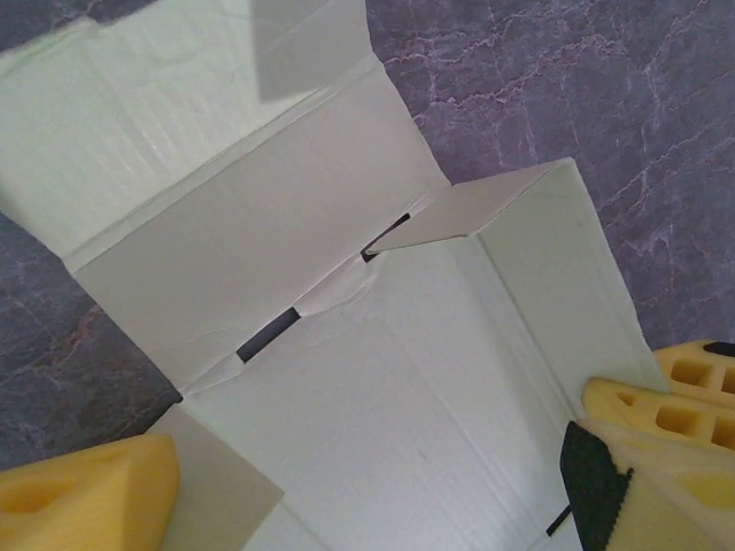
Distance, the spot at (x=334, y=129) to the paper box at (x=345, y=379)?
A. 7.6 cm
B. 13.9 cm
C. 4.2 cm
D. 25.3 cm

A. 7.6 cm

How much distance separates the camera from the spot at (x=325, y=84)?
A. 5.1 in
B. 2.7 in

A. 5.1 in

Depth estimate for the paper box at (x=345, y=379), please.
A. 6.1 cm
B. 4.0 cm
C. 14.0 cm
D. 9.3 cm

C. 14.0 cm

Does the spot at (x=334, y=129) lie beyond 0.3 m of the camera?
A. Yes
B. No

B. No

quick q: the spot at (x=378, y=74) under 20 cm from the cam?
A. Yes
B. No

A. Yes

